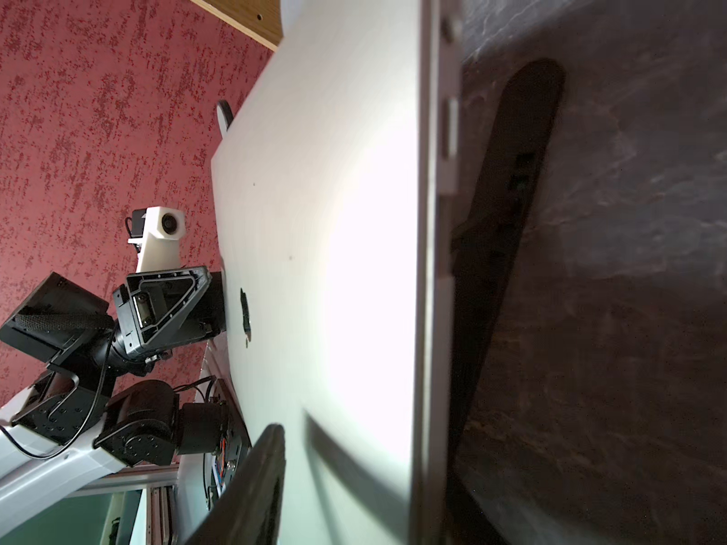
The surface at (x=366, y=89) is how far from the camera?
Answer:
The surface at (x=366, y=89) sits about 54 mm away.
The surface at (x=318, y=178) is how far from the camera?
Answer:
The surface at (x=318, y=178) sits about 73 mm away.
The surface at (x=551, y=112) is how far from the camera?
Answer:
The surface at (x=551, y=112) sits about 151 mm away.
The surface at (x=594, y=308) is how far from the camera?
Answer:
The surface at (x=594, y=308) sits about 126 mm away.
